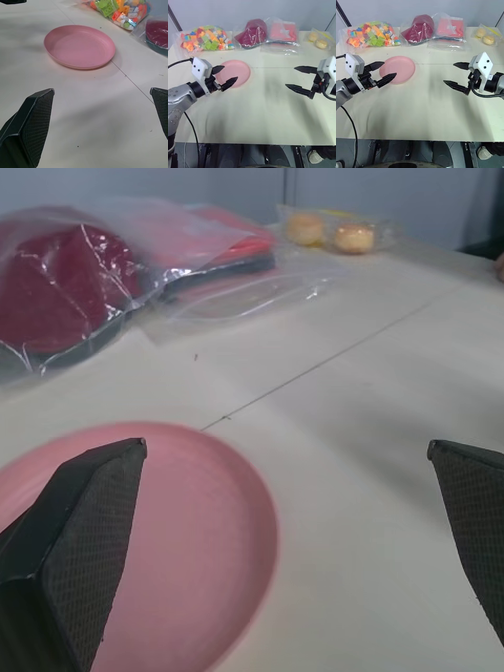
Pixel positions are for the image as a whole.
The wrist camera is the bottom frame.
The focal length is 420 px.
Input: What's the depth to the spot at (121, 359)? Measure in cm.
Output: 43.5 centimeters
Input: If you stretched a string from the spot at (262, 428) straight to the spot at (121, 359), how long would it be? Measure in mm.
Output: 182 millimeters
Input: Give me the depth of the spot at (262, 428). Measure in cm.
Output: 35.0 centimeters
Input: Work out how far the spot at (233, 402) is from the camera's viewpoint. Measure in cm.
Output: 38.0 centimeters
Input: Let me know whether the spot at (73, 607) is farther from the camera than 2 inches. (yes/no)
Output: Yes
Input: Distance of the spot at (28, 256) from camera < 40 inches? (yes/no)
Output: Yes
